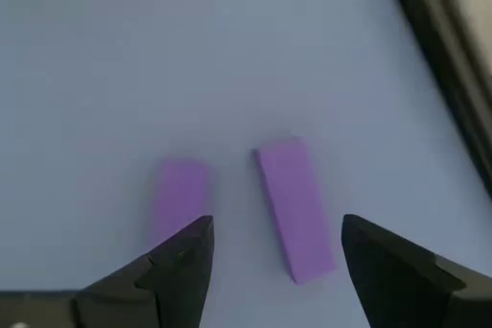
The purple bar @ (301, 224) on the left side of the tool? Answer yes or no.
No.
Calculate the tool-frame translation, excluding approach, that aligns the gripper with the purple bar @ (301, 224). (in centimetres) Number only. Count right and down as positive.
2.1, 3.4
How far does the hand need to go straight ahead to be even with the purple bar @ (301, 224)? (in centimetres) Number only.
6.1
